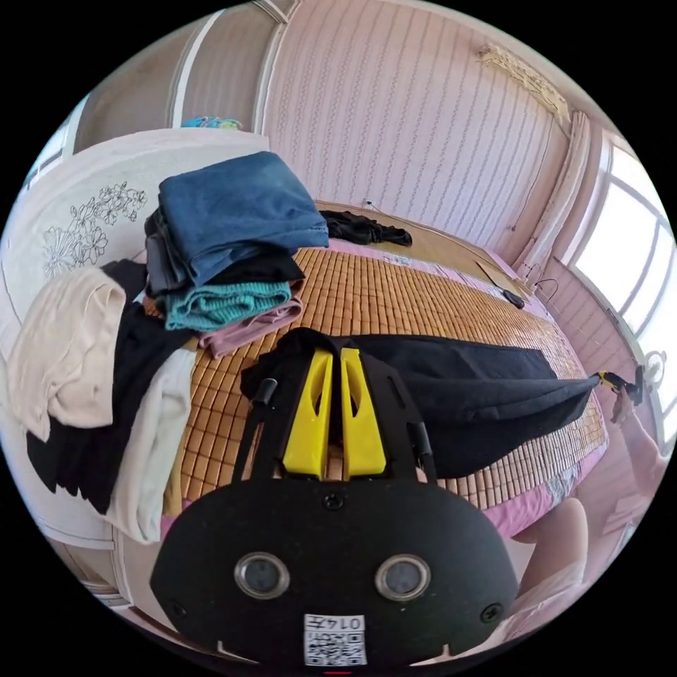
The estimated depth of the point at (x=465, y=226) from the camera is 142 centimeters.
The estimated depth of the point at (x=380, y=351) from the camera is 41 centimeters.
The estimated depth of the point at (x=208, y=404) from the camera is 30 centimeters.
